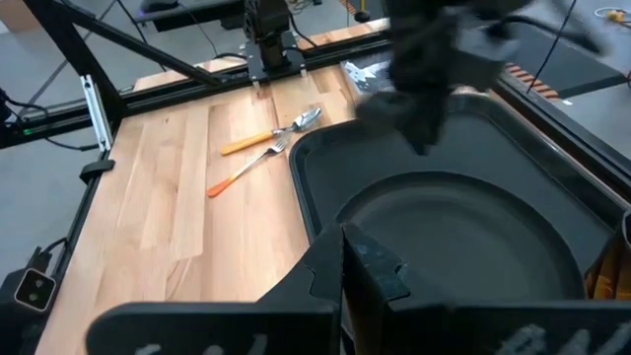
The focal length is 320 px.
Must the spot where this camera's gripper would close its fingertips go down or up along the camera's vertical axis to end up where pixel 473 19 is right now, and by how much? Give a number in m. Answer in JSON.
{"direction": "up", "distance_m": 0.139}

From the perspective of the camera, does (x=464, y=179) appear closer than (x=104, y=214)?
Yes

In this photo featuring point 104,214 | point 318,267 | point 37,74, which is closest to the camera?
point 318,267

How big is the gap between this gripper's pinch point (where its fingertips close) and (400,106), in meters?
0.239

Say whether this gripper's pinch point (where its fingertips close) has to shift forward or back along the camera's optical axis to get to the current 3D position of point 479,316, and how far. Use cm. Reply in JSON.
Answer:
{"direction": "back", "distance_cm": 7.4}

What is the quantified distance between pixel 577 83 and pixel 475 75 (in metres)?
2.345

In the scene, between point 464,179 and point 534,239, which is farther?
point 464,179

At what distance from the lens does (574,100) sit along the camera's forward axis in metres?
1.884

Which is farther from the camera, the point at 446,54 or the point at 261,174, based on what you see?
the point at 261,174

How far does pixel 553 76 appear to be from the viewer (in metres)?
2.082

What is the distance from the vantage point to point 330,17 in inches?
129.45

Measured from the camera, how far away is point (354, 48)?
0.757 meters

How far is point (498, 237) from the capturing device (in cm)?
38.5

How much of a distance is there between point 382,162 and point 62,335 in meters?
0.484

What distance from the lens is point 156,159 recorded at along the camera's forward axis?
1.997ft

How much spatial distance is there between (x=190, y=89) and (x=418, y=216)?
0.598 m

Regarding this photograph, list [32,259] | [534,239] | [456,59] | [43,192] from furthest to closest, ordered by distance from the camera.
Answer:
[43,192] > [32,259] > [534,239] > [456,59]

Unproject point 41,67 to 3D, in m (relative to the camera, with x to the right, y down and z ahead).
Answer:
(-2.955, -1.221, 3.431)

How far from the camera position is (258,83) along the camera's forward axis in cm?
72.6

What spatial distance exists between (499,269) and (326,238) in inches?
13.68

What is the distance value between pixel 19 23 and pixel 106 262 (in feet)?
19.039

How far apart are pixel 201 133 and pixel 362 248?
2.025 feet

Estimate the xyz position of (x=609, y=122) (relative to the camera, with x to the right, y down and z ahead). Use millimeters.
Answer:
(1612, -309, 1712)

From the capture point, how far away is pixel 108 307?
0.403 metres

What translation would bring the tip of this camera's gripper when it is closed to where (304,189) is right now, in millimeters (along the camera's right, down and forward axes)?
(-24, -3, 360)

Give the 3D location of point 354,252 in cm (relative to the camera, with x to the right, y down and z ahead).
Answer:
(1.1, 2.0, 8.5)

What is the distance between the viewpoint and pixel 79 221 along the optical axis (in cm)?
51.9
